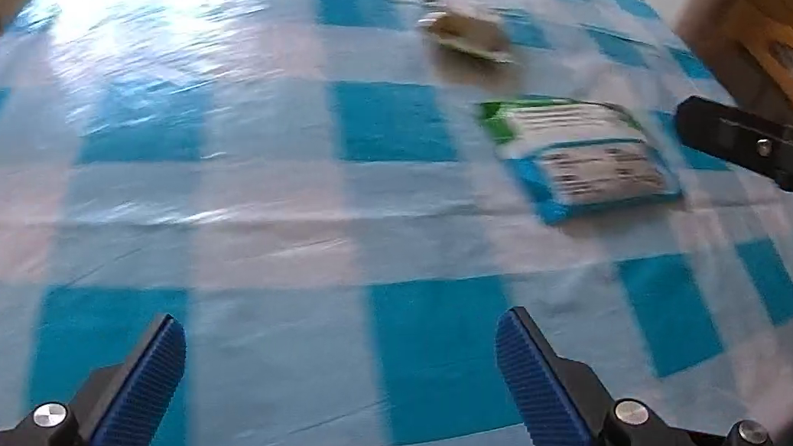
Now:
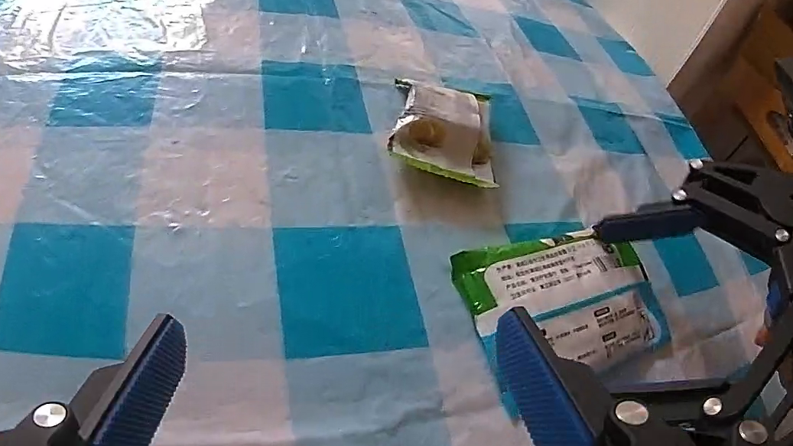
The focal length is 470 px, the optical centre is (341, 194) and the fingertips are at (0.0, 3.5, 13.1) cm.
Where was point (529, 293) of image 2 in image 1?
[546, 128]
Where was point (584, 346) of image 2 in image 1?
[600, 174]
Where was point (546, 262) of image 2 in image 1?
[561, 113]
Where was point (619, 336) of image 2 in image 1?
[632, 173]
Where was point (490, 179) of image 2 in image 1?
[507, 59]
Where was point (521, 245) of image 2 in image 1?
[537, 102]
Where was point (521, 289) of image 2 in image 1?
[538, 125]
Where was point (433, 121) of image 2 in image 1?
[455, 18]
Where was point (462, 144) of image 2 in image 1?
[481, 37]
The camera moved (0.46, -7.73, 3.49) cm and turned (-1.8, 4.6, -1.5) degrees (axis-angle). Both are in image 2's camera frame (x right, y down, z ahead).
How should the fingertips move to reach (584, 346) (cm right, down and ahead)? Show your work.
Same point in image 1: (600, 174)
Lens distortion: too large to triangulate
Depth: about 17.1 cm
Right of the camera: about 10.2 cm
Down from the camera: about 6.4 cm
From the fingertips = (right, down, depth) - fingertips = (10.2, 6.4, 17.1) - (0.0, 3.5, 13.1) = (10.2, 2.9, 4.0) cm
Between the fingers? no
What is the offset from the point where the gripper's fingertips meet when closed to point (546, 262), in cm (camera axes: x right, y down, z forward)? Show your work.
Same point in image 1: (561, 113)
Lens distortion: too large to triangulate
Depth: about 19.5 cm
Right of the camera: about 9.2 cm
Down from the camera: about 3.1 cm
From the fingertips = (right, down, depth) - fingertips = (9.2, 3.1, 19.5) - (0.0, 3.5, 13.1) = (9.2, -0.4, 6.4) cm
Between the fingers? no
